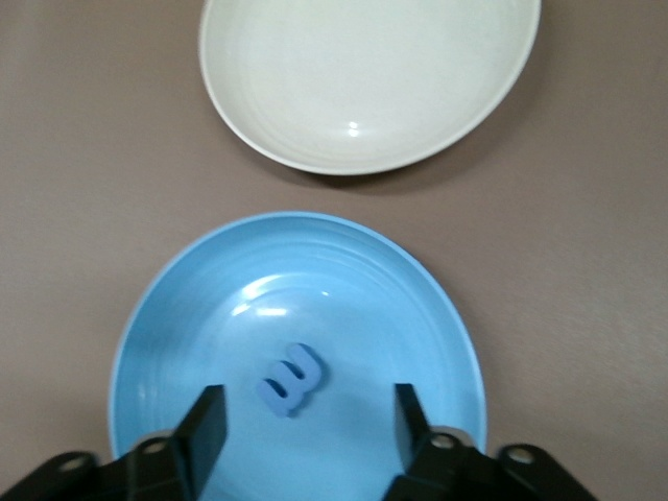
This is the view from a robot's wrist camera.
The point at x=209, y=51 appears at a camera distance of 0.270 meters.
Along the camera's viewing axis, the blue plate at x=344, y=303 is 0.228 meters out.
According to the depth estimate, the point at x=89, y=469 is 0.102 meters from the camera.
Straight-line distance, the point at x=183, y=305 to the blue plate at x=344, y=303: 0.098 meters.
